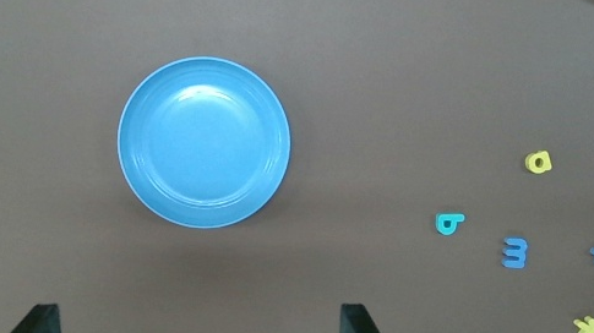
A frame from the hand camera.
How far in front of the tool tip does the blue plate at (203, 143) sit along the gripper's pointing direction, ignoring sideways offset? Approximately 40.0 centimeters
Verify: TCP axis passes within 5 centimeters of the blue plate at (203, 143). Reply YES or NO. YES
